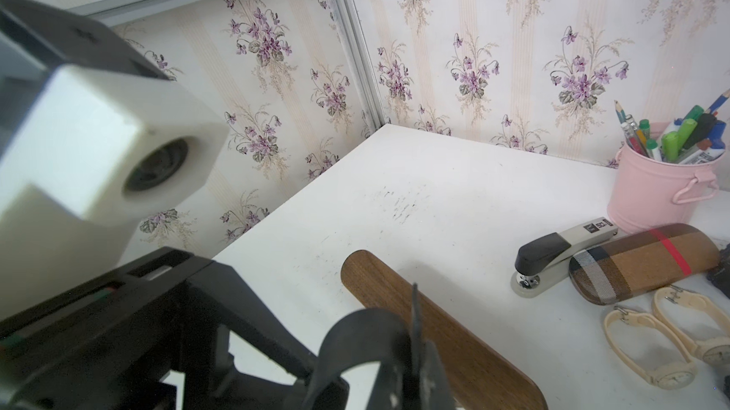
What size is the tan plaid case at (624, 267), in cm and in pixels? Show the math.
Actual span ~ 15.9 cm
Edges: (574, 284), (710, 240)
Span in the image = sqrt((710 - 574)**2 + (284 - 240)**2) = 143 px
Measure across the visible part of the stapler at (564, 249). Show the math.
Actual span ~ 14.7 cm
Edges: (511, 281), (611, 222)
Span in the image = sqrt((611 - 511)**2 + (281 - 222)**2) = 116 px
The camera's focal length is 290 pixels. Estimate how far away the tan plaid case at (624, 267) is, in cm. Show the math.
Distance from the camera = focal length * actual span / span in the image = 290 * 15.9 / 143 = 32.2 cm
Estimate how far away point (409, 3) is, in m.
0.61
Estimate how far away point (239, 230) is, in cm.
66.4
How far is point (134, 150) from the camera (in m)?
0.06
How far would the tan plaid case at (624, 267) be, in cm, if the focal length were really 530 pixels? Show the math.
Distance from the camera = focal length * actual span / span in the image = 530 * 15.9 / 143 = 58.9 cm
